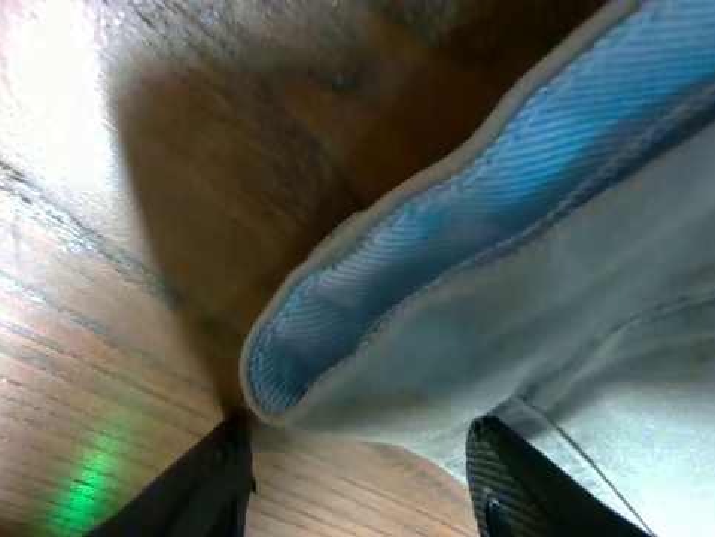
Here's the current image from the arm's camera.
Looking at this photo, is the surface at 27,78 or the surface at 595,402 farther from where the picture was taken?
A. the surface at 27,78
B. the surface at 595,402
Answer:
B
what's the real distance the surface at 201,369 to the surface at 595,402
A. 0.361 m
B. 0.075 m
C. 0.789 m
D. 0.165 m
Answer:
B
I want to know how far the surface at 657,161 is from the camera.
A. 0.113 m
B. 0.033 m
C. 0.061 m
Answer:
C
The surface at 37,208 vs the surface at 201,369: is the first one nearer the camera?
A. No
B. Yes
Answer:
B
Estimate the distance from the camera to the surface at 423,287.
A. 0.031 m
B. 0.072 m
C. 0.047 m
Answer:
B
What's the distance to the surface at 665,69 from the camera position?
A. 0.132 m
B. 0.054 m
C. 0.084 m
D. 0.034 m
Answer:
B
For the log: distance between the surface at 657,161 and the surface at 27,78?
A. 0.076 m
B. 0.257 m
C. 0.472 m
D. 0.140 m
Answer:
A
